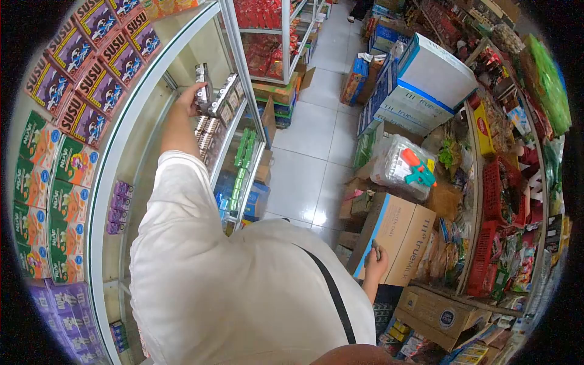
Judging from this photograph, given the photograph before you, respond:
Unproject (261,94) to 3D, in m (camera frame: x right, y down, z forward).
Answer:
(-0.206, -0.508, 1.119)

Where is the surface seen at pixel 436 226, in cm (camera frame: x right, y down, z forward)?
(80.0, 29.6, 78.1)

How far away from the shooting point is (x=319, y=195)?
1.436 metres

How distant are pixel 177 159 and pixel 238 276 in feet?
0.695

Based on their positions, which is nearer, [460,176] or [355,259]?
[355,259]

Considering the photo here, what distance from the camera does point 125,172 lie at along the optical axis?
45.0cm

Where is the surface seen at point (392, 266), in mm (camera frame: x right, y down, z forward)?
(461, 432, 700)

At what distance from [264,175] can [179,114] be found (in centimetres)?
78.4

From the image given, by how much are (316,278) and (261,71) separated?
46.40 inches

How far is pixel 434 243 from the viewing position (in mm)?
747

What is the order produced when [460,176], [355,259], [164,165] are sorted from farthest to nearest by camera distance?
1. [460,176]
2. [355,259]
3. [164,165]

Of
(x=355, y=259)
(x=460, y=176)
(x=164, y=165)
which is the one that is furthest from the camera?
(x=460, y=176)

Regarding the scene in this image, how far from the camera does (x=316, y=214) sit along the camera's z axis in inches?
55.00

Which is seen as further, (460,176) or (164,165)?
(460,176)

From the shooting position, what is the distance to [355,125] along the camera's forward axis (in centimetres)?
158.3

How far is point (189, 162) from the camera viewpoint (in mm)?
271

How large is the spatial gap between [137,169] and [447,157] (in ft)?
5.007

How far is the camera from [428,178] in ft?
2.418

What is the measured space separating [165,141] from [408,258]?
1018mm

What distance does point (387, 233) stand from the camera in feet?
2.375

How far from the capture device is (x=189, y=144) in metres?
0.336

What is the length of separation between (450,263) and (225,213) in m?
1.253
